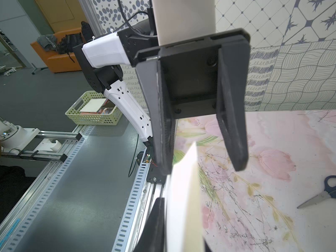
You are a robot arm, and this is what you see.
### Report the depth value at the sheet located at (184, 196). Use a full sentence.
The sheet located at (184, 196) appears at a camera distance of 2.9in.

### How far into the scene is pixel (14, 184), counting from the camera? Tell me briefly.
From the lens, pixel (14, 184) is about 27.0in away.

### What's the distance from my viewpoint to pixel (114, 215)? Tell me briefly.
The depth at pixel (114, 215) is 18.9in.

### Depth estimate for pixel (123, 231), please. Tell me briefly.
The z-distance from the camera to pixel (123, 231) is 17.4in.

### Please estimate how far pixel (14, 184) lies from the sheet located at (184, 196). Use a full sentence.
The actual distance between pixel (14, 184) and the sheet located at (184, 196) is close to 38.9in.

